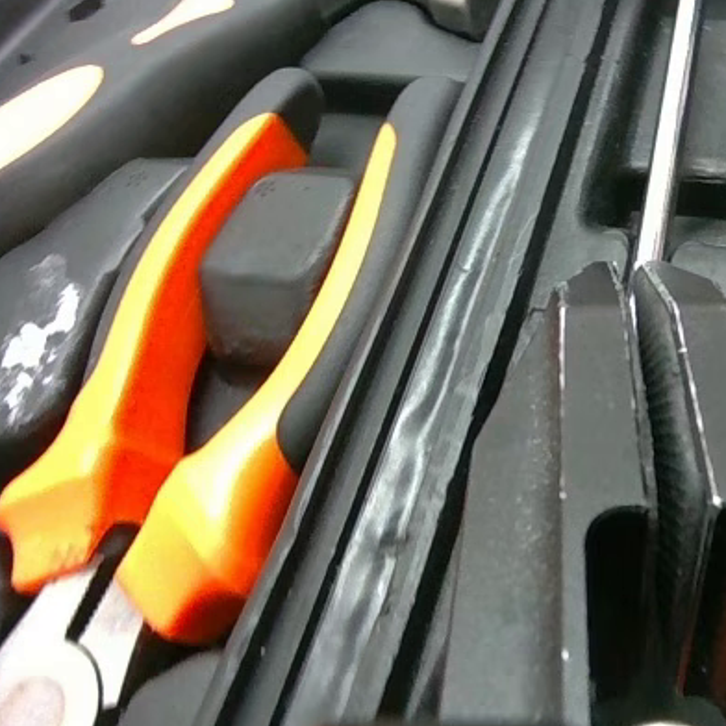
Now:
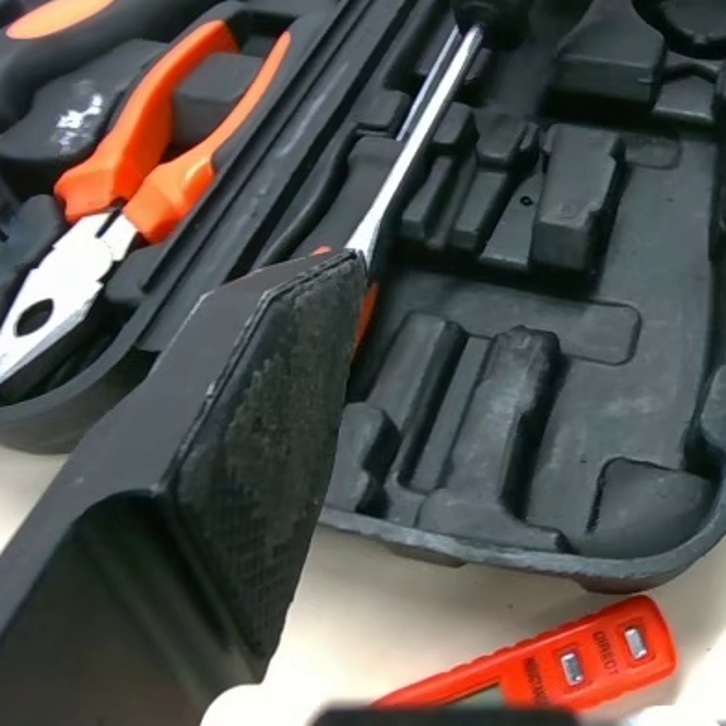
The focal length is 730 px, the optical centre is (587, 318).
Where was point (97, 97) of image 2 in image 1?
[69, 291]
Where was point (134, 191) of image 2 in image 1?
[142, 510]
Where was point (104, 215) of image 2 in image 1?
[83, 581]
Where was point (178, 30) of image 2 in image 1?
[202, 136]
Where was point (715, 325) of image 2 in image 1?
out of view
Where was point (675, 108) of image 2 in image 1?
out of view
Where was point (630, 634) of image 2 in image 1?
out of view
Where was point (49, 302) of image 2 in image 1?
out of view
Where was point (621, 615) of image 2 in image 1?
out of view
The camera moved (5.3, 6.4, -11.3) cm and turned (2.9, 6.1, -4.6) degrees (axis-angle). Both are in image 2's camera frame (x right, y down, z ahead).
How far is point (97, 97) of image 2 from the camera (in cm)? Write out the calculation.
In image 1: (69, 291)
Lens distortion: too large to triangulate
Depth by eye ≈ 22.9 cm
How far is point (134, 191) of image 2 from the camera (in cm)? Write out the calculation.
In image 1: (142, 510)
Lens distortion: small
With the camera's turn undone = (142, 510) rotated by (-2.9, -6.1, 4.6) degrees = (3, 523)
Disparity in y = 523 − 191 = 332 px
Pixels from centre = 523 − 318 = 205 px
Depth = (focal length × move down − pixels from centre × move ahead) ÷ disparity = (730 × 6.4 − 205 × (-11.3)) ÷ 332 = (4672 − (-2316.5)) ÷ 332 = 6988.5 ÷ 332 = 21.0 cm
